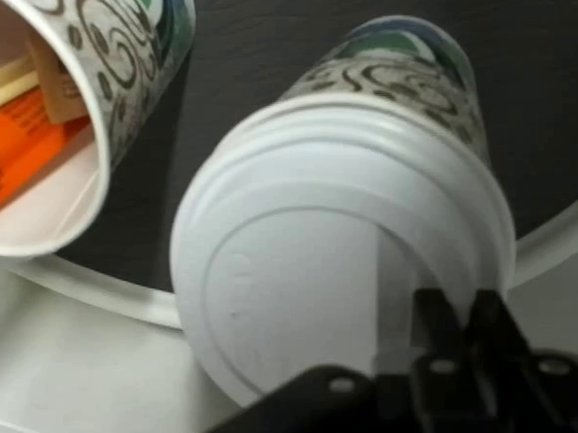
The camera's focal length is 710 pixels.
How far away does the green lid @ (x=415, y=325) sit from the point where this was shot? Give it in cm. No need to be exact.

no green lid in view

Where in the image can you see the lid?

(x=283, y=251)

